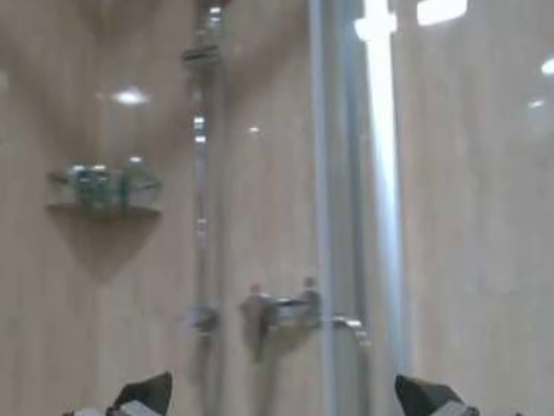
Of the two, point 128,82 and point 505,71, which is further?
point 128,82

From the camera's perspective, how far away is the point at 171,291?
1.173 meters

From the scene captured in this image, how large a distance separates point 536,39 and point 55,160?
109.3cm

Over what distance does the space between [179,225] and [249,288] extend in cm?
23.4

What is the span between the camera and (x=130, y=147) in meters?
1.255

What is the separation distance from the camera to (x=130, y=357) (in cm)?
119.2

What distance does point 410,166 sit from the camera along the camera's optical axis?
1.018 meters

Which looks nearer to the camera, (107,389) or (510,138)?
(510,138)

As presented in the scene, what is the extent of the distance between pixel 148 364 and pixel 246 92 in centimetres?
56.8

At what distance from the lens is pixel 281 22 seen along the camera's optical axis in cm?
109.8

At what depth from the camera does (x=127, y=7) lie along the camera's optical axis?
4.294 feet

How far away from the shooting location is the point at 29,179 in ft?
3.485

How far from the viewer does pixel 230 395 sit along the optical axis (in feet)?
3.517

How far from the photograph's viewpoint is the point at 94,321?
1219 mm

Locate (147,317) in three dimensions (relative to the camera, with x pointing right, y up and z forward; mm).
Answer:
(-337, -213, 1189)

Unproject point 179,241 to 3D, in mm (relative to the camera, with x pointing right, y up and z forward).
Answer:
(-252, -64, 1184)

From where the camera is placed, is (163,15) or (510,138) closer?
(510,138)

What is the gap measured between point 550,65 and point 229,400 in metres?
0.861

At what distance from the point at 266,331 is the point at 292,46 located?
49.8cm

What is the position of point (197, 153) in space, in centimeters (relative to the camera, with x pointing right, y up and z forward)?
(-20.2, 10.3, 118.1)

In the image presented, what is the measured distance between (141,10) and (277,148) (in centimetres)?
50.2
